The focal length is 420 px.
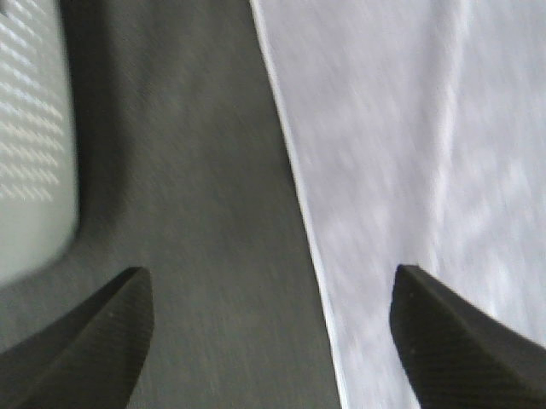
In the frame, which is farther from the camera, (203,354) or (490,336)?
(203,354)

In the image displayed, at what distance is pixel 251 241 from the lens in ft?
1.009

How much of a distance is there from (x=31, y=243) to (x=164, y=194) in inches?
3.48

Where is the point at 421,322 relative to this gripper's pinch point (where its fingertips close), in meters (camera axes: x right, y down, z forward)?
(0.036, 0.001, -0.019)

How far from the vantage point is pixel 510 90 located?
321mm

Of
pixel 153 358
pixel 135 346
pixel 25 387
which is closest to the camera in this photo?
pixel 25 387

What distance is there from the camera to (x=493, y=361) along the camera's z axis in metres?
0.072

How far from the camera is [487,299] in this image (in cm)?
31.4

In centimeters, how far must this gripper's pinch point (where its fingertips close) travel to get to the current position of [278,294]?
19.2

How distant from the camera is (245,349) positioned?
30.5cm

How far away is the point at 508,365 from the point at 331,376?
259 mm

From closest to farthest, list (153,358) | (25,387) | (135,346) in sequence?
(25,387) < (135,346) < (153,358)

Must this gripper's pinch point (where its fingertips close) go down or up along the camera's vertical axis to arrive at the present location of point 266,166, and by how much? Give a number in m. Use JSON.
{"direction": "up", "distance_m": 0.046}

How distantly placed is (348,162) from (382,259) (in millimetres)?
76

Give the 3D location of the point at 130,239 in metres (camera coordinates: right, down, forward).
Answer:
(-0.101, 0.038, 0.303)

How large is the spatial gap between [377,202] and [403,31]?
0.130m

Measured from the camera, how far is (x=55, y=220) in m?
0.275

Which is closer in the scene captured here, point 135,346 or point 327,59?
point 135,346

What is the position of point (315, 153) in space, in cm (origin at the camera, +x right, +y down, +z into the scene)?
(3.3, -2.4, 31.2)

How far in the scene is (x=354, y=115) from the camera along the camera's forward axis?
315 millimetres

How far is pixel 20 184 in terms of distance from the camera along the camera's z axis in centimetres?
24.6

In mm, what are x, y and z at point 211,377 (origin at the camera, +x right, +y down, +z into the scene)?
(-43, 137, 303)

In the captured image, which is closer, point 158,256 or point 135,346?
point 135,346

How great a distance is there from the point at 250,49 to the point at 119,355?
258 mm

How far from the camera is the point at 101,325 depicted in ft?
0.287

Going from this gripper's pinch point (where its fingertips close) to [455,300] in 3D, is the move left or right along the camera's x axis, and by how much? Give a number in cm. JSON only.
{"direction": "right", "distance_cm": 4.2}

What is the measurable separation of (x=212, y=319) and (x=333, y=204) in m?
0.122
